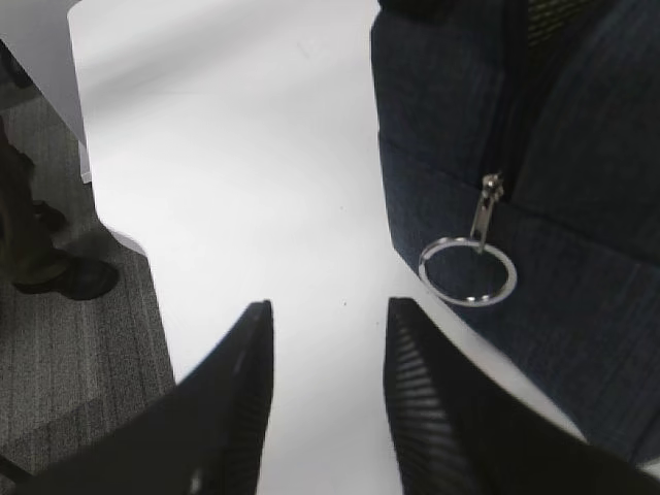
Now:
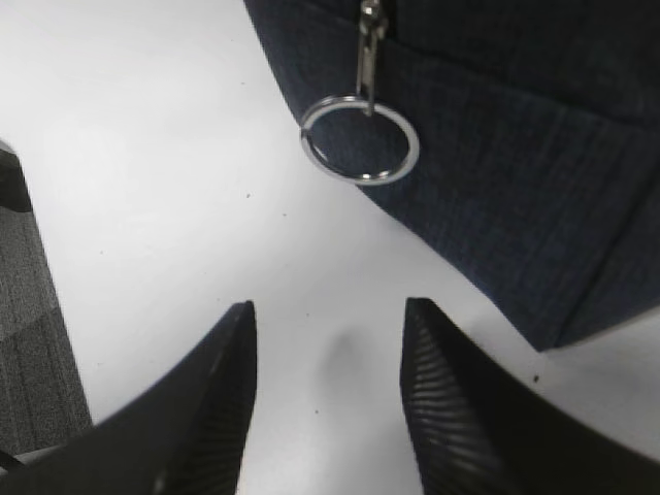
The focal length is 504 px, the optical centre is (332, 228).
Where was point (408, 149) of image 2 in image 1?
[506, 280]
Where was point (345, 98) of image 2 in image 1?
[459, 238]
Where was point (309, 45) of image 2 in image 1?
[432, 197]
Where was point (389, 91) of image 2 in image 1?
[496, 236]
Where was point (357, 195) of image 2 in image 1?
[447, 312]
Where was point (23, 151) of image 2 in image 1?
[156, 251]
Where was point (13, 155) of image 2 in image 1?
[146, 257]
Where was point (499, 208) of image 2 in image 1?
[583, 334]
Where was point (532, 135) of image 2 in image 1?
[614, 280]
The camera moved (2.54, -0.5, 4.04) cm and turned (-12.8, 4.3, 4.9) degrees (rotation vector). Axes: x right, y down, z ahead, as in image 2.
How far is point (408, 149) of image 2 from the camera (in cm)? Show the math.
In image 1: (506, 280)
Lens distortion: small
With the camera's turn undone = (506, 280) rotated by (12.8, -4.3, -4.9) degrees = (464, 154)
Parallax in x = 464 - 408 = 56 px
Pixels from centre = 464 - 332 = 132 px
Depth = (focal length × move right - pixels from centre × move ahead) / parallax = (504 × 2.54 - 132 × 4.04) / 56 = (1280.16 - 533.28) / 56 = 746.88 / 56 = 13.3 cm
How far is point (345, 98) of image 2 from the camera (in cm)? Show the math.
In image 1: (459, 238)
Lens distortion: small
With the camera's turn undone = (459, 238) rotated by (12.8, -4.3, -4.9) degrees = (417, 115)
Parallax in x = 417 - 345 = 72 px
Pixels from centre = 417 - 332 = 85 px
Depth = (focal length × move right - pixels from centre × move ahead) / parallax = (504 × 2.54 - 85 × 4.04) / 72 = (1280.16 - 343.4) / 72 = 936.76 / 72 = 13.0 cm
